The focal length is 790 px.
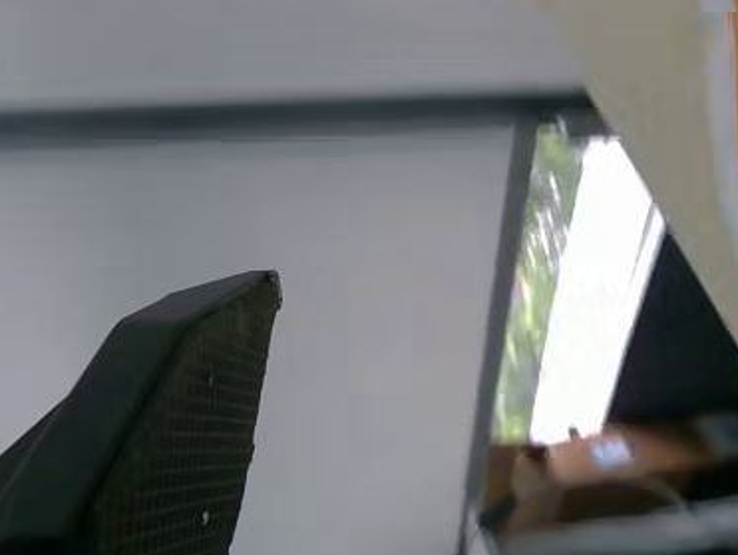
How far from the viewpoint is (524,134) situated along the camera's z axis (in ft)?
2.625

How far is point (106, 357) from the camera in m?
0.075

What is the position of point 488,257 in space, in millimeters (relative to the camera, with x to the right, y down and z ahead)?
(135, -23, 878)

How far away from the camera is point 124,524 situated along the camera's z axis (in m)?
0.066

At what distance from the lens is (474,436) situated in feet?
3.400

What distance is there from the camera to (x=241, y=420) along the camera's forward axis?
9.3cm

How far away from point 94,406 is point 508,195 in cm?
79.3

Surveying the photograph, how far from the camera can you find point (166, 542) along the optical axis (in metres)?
0.072

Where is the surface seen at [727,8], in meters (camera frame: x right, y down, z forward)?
(0.094, -0.071, 0.193)

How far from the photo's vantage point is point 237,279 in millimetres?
100

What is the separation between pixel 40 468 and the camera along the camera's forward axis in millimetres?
65

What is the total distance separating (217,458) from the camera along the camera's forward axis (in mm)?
84

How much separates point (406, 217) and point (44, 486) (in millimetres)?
776

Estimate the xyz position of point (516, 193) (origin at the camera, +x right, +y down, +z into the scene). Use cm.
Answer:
(15.9, -9.1, 83.9)
